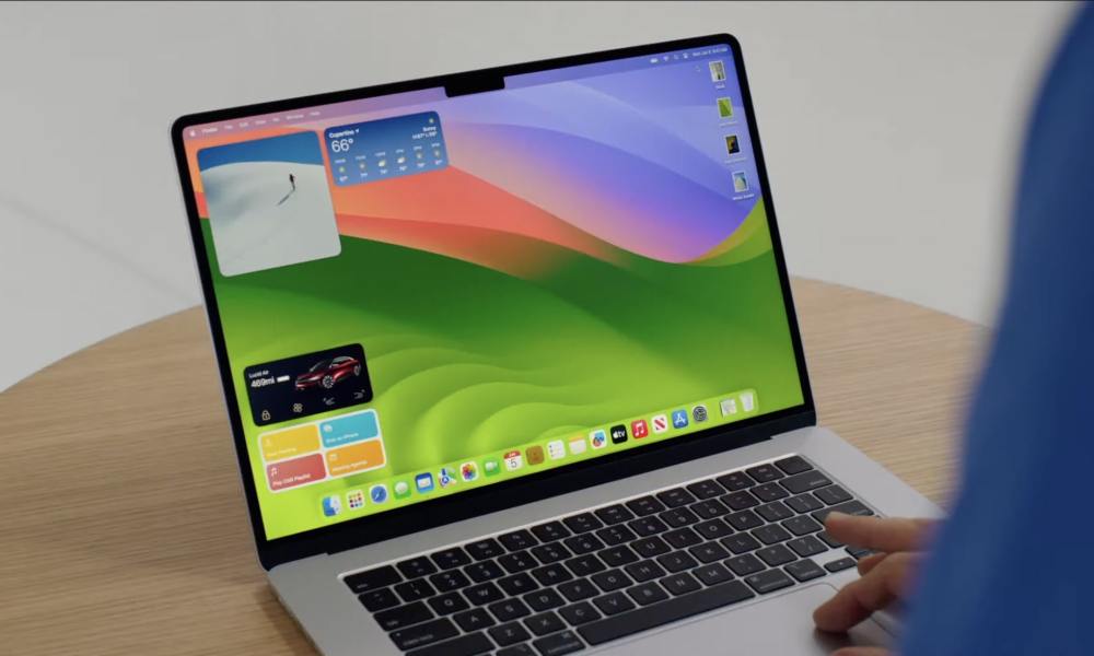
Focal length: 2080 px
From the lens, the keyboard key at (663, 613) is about 104.3 centimeters away.
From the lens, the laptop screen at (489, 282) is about 116.3 centimeters away.
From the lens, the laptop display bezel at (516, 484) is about 115.0 centimeters away.
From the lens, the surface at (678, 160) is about 121.8 centimeters away.
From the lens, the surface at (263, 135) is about 112.8 centimeters away.
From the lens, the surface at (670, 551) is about 109.6 centimeters away.
